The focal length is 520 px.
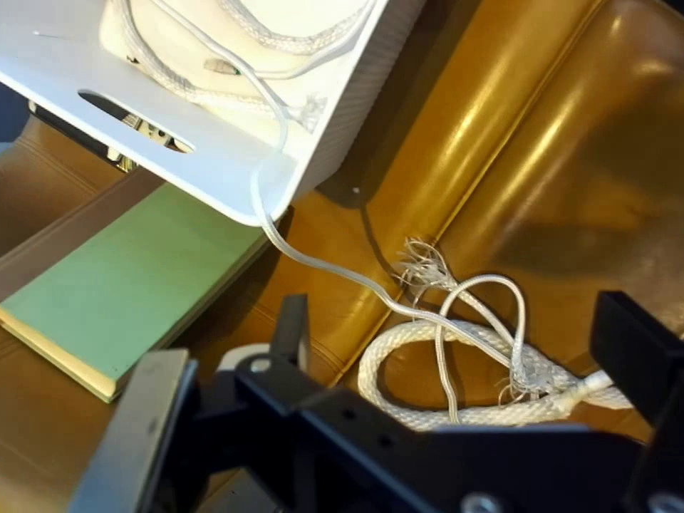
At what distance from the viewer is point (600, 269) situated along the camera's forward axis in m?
0.424

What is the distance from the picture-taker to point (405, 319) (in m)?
0.477

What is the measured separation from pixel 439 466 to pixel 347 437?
16 mm

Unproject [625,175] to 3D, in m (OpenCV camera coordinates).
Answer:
(0.223, -0.064, 0.404)

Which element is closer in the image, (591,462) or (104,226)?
(591,462)

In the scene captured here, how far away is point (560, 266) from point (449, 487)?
397 mm

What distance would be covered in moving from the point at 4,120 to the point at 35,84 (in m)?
1.287

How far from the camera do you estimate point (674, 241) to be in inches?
15.91

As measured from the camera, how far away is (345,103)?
0.330 m

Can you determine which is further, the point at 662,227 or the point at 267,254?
the point at 267,254

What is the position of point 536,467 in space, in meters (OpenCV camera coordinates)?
(0.032, 0.034, 0.084)

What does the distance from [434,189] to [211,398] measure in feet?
1.191

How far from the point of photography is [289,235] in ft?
1.648

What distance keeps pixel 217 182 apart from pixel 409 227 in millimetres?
178

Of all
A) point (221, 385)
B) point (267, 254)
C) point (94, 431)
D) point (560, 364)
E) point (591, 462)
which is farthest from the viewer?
point (267, 254)

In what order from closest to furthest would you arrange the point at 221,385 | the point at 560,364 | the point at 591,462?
the point at 591,462 < the point at 221,385 < the point at 560,364

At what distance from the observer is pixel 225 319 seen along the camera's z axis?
0.490 meters

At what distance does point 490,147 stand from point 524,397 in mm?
223

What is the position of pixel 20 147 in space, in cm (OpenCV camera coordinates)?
(-32.1, -10.9, 53.3)

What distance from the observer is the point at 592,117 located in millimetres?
400

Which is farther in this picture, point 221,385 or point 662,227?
point 662,227

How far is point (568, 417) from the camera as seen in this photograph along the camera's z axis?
459 mm

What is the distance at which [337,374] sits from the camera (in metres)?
0.479
